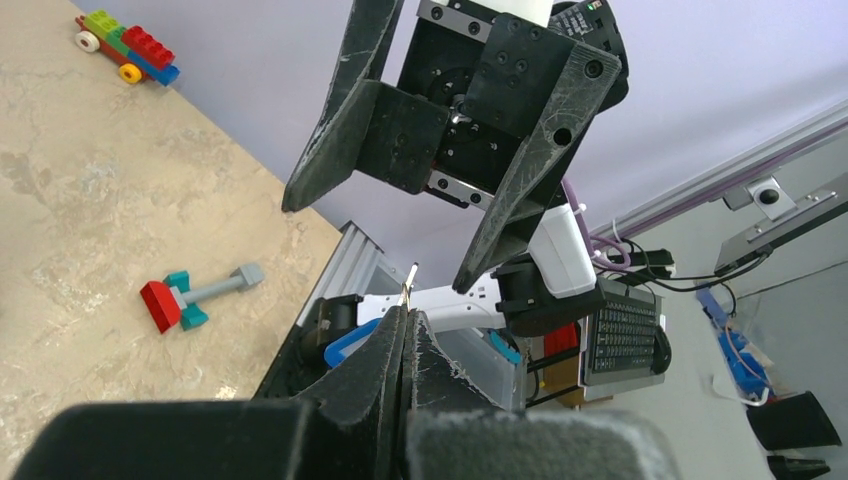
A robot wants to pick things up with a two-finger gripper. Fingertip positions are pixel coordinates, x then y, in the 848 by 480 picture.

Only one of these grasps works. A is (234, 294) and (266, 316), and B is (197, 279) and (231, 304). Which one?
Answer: B

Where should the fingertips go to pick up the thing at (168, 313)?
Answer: [[202, 282], [211, 307]]

